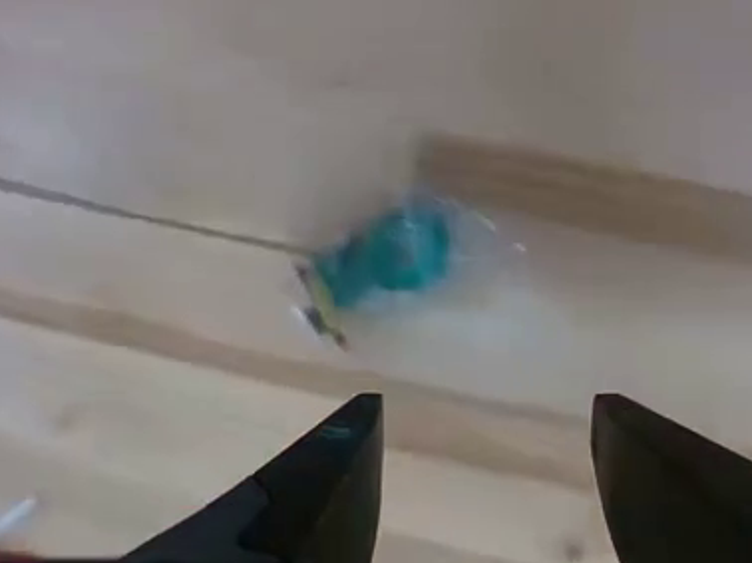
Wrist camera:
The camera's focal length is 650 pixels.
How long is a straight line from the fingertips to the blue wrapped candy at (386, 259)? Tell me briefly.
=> roughly 9.3 cm
